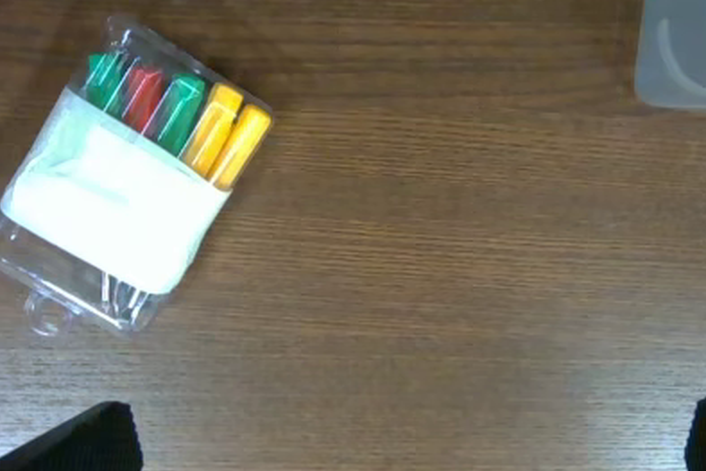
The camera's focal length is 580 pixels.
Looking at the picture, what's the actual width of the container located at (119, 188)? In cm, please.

6.8 centimeters

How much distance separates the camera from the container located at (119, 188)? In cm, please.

21.5 centimeters

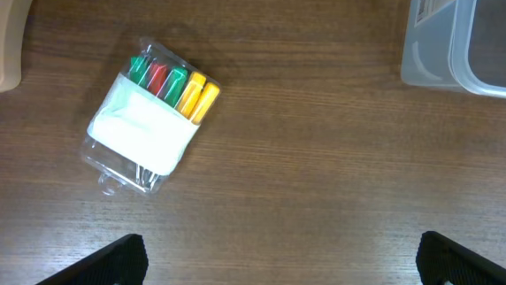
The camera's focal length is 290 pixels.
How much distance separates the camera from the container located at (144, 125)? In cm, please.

21.6 centimeters

